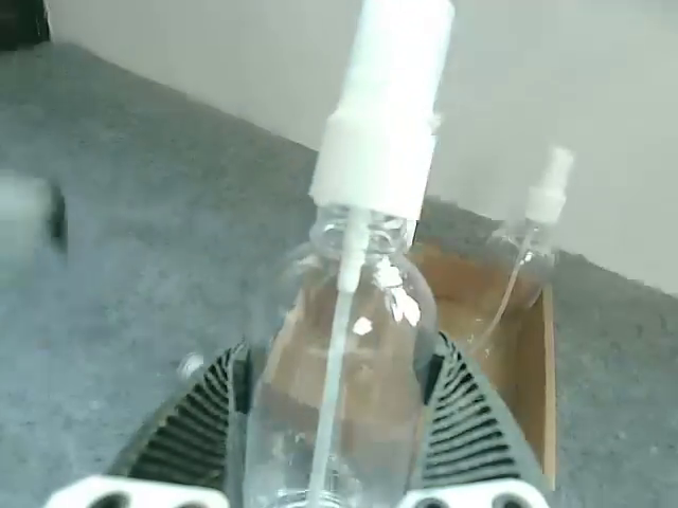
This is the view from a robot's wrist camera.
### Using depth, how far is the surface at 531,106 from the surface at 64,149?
about 41.8 centimetres

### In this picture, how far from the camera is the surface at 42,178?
about 40.9 centimetres

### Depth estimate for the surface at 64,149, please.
about 44.6 centimetres

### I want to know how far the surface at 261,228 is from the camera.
about 40.1 centimetres

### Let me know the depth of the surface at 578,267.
about 42.8 centimetres

